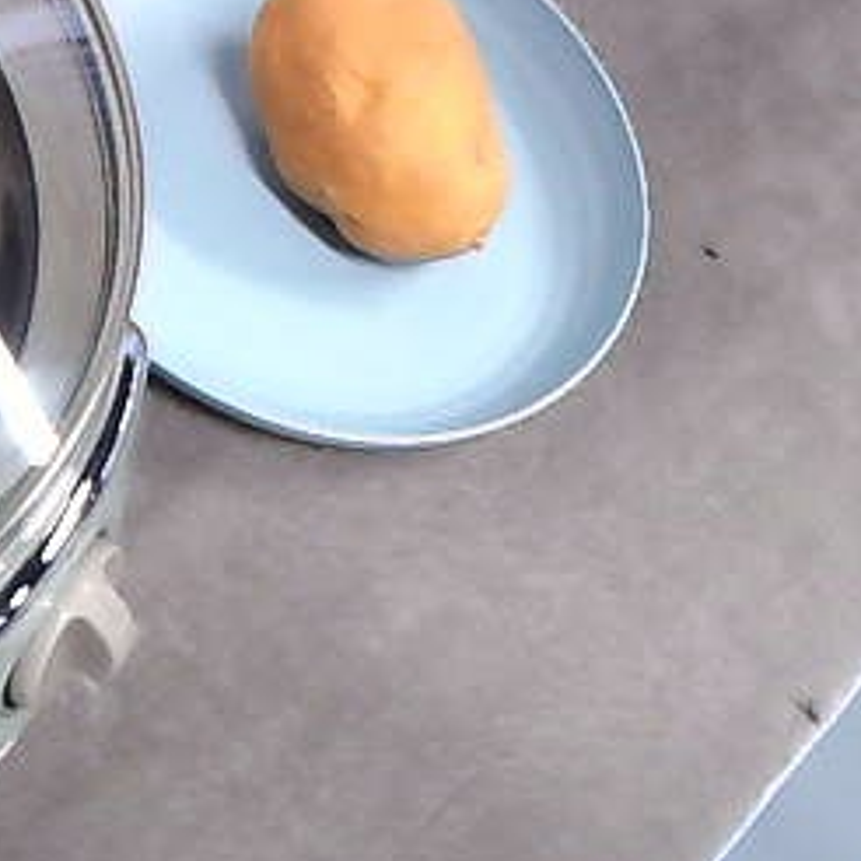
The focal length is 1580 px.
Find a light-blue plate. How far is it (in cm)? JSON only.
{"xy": [313, 341], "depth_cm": 46.7}
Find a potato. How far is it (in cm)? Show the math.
Location: (369, 71)
Endpoints: (271, 138), (485, 73)
Span in pixels = sqrt((485 - 271)^2 + (138 - 73)^2) = 224 px
True span ≈ 6.6 cm
Distance from the camera = focal length * true span / span in pixels = 1580 * 6.6 / 224 = 46.6 cm
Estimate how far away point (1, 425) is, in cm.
29.2
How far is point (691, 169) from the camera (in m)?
0.542
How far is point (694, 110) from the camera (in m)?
0.552
